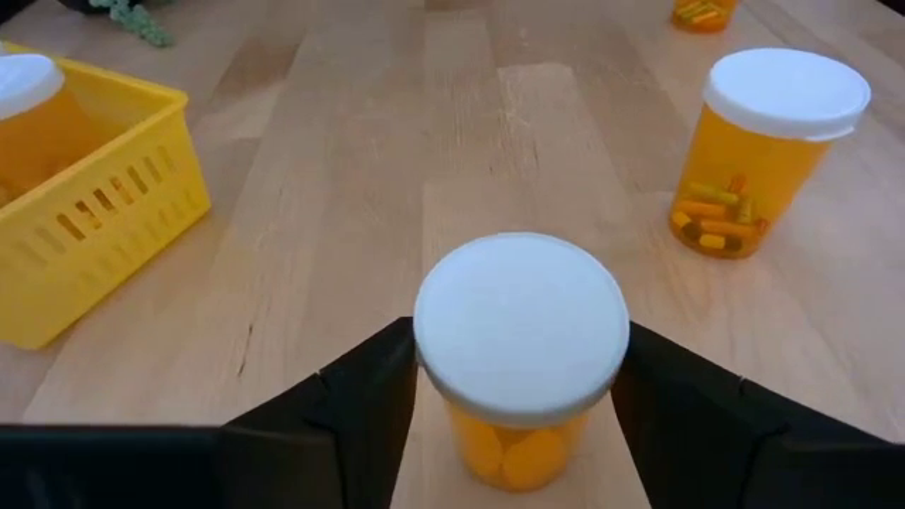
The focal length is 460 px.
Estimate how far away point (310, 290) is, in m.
0.19
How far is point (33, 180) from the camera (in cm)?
19.2
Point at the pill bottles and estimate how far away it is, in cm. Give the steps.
Location: (522, 325)
Endpoints: (442, 392), (626, 310)
Span in the image = √((626 − 442)² + (392 − 310)²) = 201 px
True span ≈ 4.0 cm
Depth = focal length × true span ÷ span in the image = 460 × 4.0 ÷ 201 = 9.2 cm
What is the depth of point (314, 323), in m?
0.18
